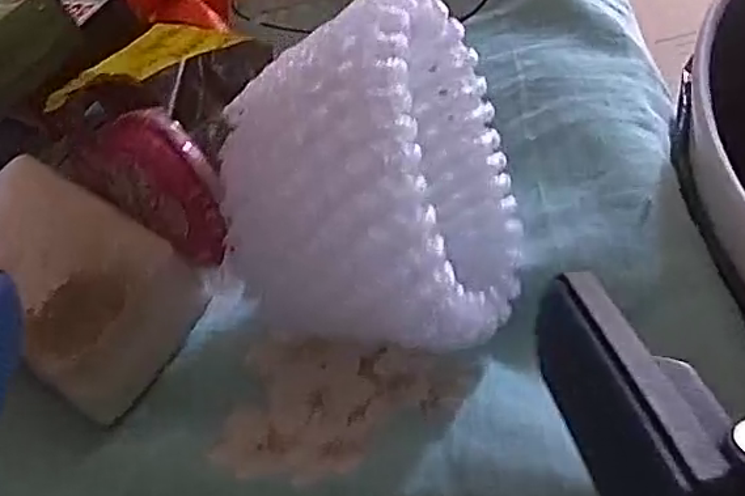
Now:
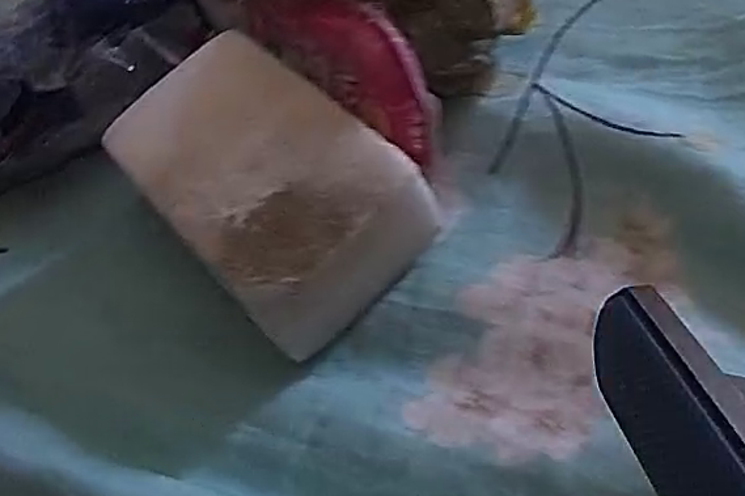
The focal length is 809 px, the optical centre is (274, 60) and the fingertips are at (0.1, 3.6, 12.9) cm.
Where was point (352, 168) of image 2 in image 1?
[121, 255]
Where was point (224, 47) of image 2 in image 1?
[20, 168]
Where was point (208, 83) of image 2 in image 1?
[10, 200]
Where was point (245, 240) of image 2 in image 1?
[43, 326]
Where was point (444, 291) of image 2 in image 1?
[232, 353]
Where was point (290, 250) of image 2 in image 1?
[79, 330]
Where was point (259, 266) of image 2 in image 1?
[56, 347]
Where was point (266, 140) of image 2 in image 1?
[53, 241]
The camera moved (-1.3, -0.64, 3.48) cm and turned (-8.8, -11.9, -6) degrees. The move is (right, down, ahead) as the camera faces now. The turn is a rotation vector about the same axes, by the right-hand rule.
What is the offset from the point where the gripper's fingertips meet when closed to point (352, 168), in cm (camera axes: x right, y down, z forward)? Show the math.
In image 1: (121, 255)
Lens distortion: too large to triangulate
Depth by eye ≈ 17.3 cm
Right of the camera = (x - centre x) · depth / focal length = (352 - 274) · 17.3 / 809 = 1.7 cm
Down from the camera = (y - centre y) · depth / focal length = (168 - 60) · 17.3 / 809 = 2.3 cm
Offset = (right, down, depth) - fingertips = (1.7, 2.3, 17.3) - (0.1, 3.6, 12.9) = (1.6, -1.3, 4.4) cm
Between the fingers? no
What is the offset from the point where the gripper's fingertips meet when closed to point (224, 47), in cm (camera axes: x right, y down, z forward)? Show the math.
In image 1: (20, 168)
Lens distortion: too large to triangulate
Depth by eye ≈ 21.5 cm
Right of the camera = (x - centre x) · depth / focal length = (224 - 274) · 21.5 / 809 = -1.3 cm
Down from the camera = (y - centre y) · depth / focal length = (47 - 60) · 21.5 / 809 = -0.3 cm
Offset = (right, down, depth) - fingertips = (-1.3, -0.3, 21.5) - (0.1, 3.6, 12.9) = (-1.4, -3.9, 8.6) cm
Between the fingers? no
